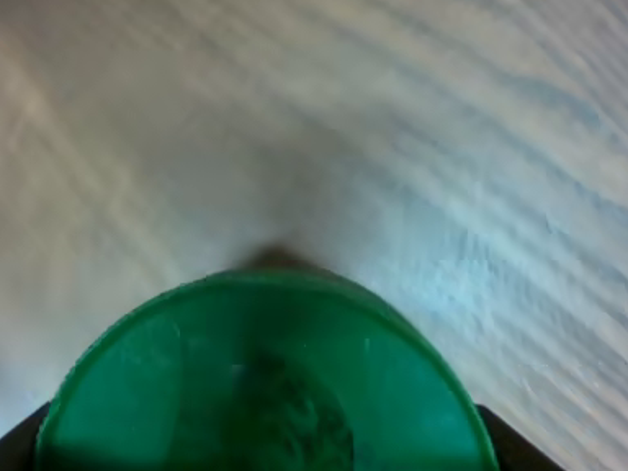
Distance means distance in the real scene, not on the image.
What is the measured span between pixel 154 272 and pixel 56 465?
0.324 feet

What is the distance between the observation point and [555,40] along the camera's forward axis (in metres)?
0.167

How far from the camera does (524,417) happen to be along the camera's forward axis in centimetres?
16.6

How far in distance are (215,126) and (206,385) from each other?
0.111 m

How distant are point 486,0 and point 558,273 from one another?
0.285 feet

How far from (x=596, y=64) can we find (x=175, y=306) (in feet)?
0.511

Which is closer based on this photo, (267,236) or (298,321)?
(298,321)

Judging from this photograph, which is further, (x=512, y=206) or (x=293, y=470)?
(x=512, y=206)

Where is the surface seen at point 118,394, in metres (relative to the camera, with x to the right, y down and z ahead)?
(-0.026, 0.021, 0.069)

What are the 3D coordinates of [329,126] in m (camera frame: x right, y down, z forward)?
(0.005, -0.034, 0.165)

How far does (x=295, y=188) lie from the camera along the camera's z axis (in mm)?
165

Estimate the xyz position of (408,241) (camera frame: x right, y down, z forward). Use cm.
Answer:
(2.9, 0.2, 16.5)

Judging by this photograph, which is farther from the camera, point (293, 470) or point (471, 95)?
point (471, 95)

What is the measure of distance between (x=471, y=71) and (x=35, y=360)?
0.538 feet

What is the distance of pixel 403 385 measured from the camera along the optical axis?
0.069 meters

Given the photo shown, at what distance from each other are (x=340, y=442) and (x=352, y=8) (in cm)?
13.8

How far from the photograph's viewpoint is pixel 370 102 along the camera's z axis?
166 millimetres

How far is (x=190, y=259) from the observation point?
0.164m

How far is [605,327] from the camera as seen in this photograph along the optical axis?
0.546 feet

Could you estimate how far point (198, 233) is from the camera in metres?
0.164

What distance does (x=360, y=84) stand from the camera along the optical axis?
166mm
